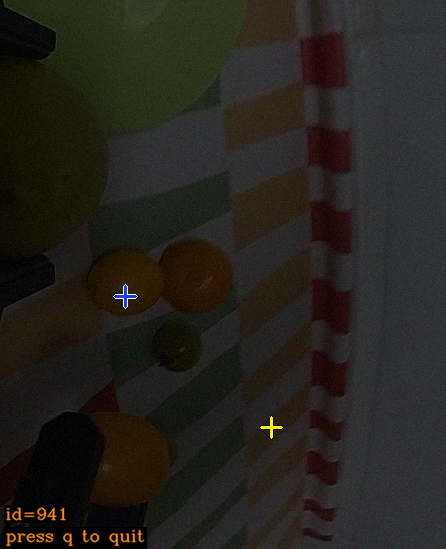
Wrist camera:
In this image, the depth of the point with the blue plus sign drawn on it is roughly 23 cm.
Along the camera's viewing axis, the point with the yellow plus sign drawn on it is 45 cm out.
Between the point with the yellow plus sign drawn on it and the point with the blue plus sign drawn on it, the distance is 26 cm.
